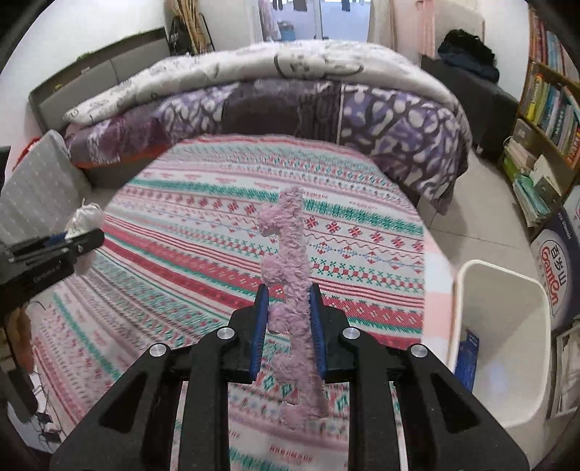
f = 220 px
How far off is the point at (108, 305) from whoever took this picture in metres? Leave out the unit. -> 0.231
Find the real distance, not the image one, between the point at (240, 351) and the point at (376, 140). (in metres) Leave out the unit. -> 0.433
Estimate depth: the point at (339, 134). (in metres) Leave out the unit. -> 0.406
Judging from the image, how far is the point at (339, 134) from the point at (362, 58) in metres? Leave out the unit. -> 0.264
